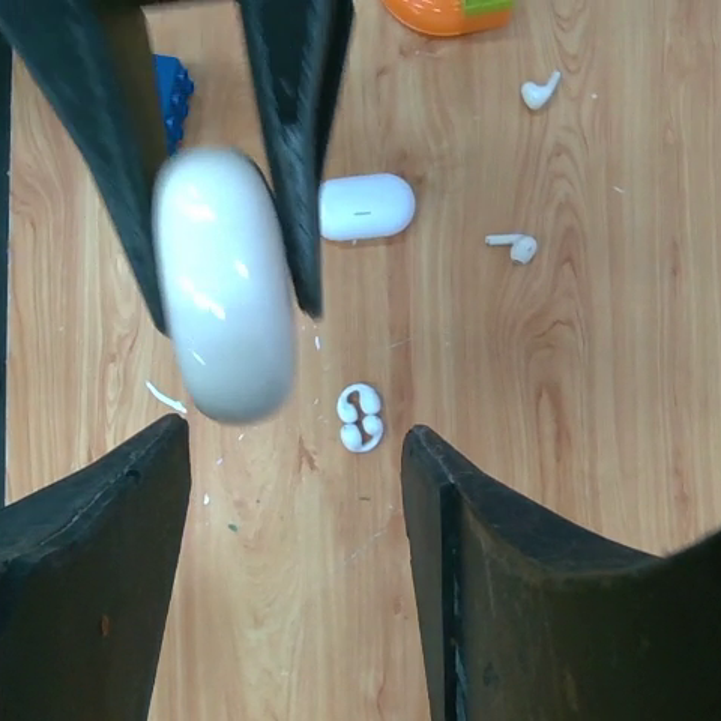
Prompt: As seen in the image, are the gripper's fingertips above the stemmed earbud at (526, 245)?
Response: No.

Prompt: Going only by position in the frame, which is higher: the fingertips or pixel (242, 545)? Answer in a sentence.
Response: The fingertips are higher in the frame.

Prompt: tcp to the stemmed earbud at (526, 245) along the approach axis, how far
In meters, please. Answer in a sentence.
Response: To be level with the stemmed earbud at (526, 245), the gripper must still advance 0.235m.

